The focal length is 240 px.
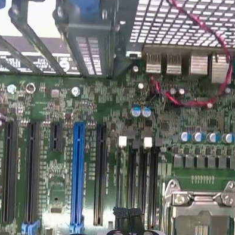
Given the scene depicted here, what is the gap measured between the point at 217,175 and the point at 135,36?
14.8cm

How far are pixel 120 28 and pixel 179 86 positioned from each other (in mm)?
90

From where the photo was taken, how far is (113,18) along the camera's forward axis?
0.367ft

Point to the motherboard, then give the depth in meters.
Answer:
(105,101), 0.220 meters

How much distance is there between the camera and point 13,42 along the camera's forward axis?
0.138m

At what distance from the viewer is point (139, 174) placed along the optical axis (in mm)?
216

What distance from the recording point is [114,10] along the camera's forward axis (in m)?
0.112

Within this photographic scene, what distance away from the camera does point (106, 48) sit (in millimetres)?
139

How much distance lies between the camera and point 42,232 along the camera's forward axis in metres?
0.210

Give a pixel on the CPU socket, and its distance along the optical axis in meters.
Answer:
(202, 220), 0.214 meters

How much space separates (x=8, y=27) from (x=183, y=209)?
7.69 inches

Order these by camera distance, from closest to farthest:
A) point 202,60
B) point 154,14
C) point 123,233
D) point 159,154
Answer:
point 123,233 → point 154,14 → point 202,60 → point 159,154

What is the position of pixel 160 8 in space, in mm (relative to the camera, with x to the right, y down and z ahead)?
(24, -60, 132)

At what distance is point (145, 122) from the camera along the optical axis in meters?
0.220

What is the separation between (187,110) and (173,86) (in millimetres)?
26

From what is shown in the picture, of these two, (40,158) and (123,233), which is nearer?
(123,233)

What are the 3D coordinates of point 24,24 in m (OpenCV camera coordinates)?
(-0.045, -0.045, 0.115)

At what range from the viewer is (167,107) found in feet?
0.725

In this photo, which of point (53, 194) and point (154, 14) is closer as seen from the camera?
point (154, 14)
